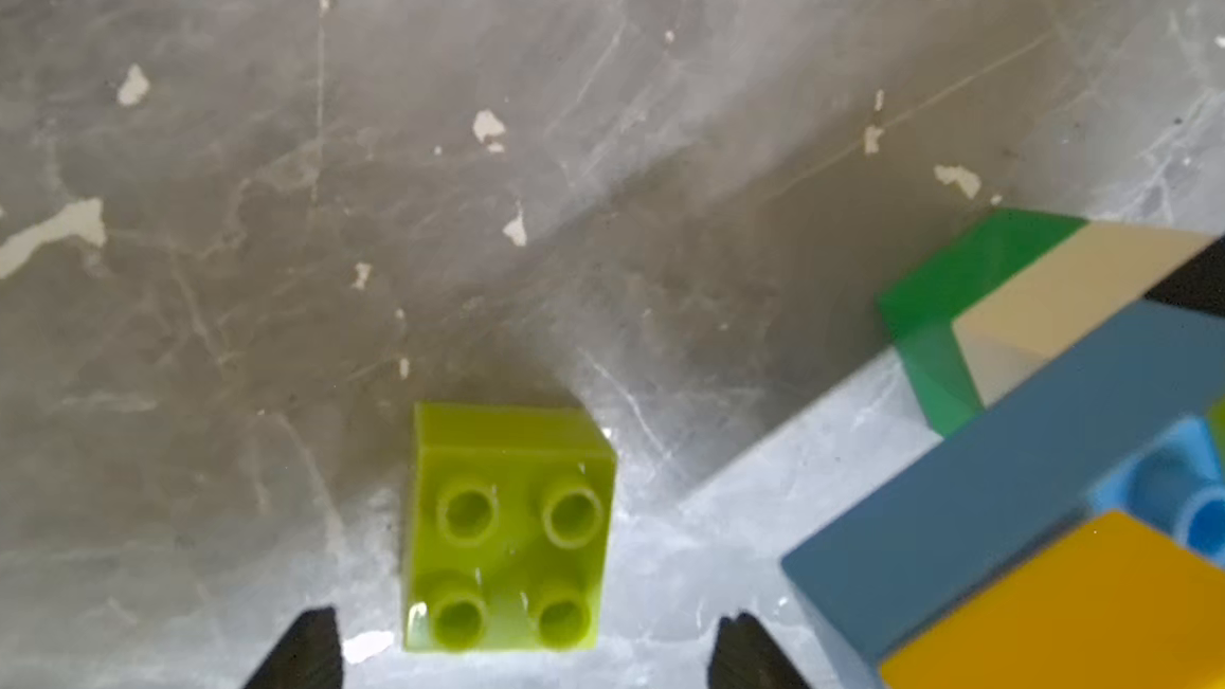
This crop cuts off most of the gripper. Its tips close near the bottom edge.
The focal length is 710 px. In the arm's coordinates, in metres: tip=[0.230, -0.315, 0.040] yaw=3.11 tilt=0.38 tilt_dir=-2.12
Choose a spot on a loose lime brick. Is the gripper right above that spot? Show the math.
Loose lime brick: pixel (511, 527)
Spot straight below the gripper: (496, 595)
Offset right in the picture ≈ 0.003 m
Offset up in the picture ≈ 0.010 m
Picture right, in the arm's axes = (cos(yaw), sin(yaw)) = (cos(3.11), sin(3.11)) = (-1.000, 0.032)
Picture up, in the arm's axes = (-sin(yaw), cos(yaw)) = (-0.032, -1.000)
Move = offset right × picture right + offset up × picture up = 0.003 × (-1.000, 0.032) + 0.010 × (-0.032, -1.000) = (-0.003, -0.010) m
Goal = tip + move = (0.230, -0.315) + (-0.003, -0.010) = (0.227, -0.325) m
Distance to move = √((-0.003)² + (-0.010)²) = 0.010 m
Lined up (within 0.02 m)? 0.010 < 0.02, so yes
